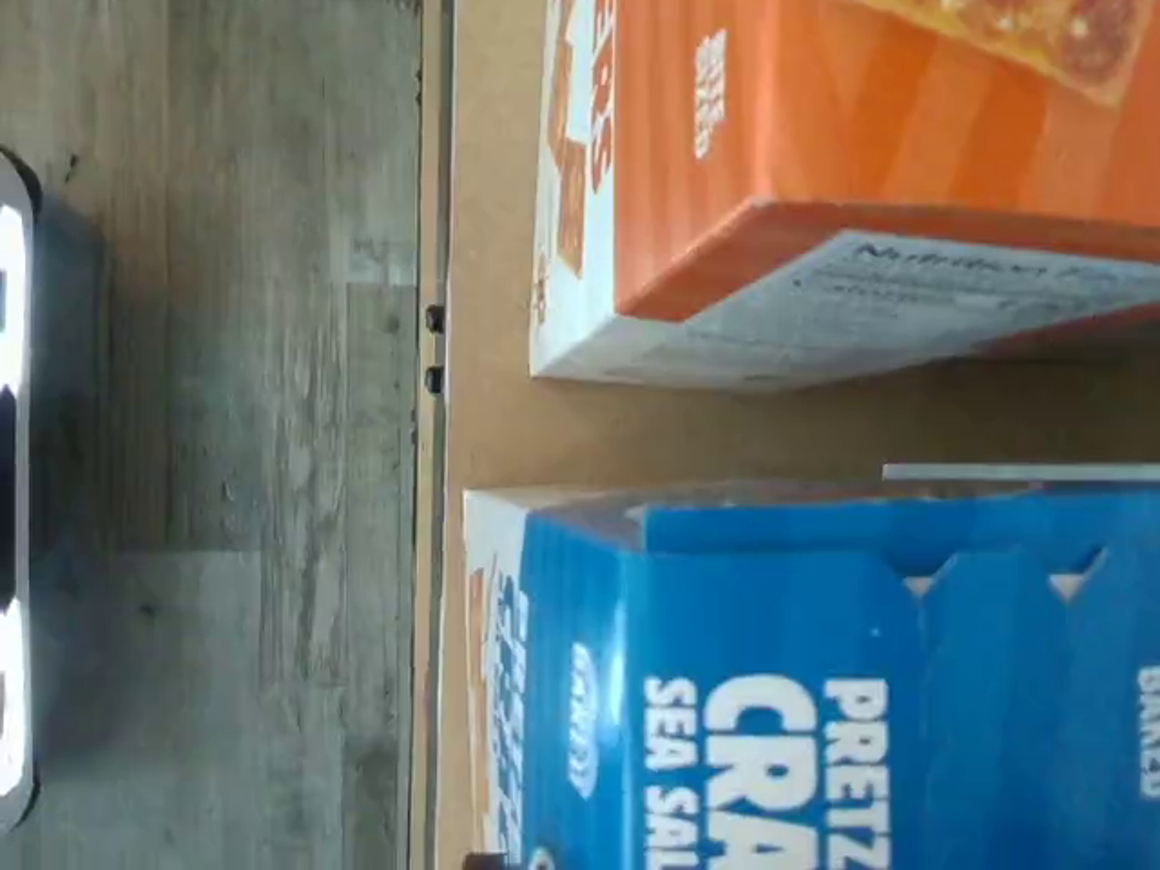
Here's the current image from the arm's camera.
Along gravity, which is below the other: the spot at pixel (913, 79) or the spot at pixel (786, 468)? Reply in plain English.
It's the spot at pixel (786, 468).
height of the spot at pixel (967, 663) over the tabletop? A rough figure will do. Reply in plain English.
It's 21 centimetres up.
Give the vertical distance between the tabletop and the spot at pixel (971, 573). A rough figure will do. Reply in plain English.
It's 21 centimetres up.
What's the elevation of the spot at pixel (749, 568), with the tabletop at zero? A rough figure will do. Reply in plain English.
Its height is 21 centimetres.
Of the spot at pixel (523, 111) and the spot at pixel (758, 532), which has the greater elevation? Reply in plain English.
The spot at pixel (758, 532) is higher.
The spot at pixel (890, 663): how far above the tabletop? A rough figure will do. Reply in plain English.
Its height is 21 centimetres.
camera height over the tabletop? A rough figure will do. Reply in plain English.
It's 31 centimetres up.
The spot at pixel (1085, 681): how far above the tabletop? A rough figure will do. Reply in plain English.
It's 21 centimetres up.
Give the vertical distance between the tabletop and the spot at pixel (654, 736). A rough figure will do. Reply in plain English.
It's 21 centimetres up.
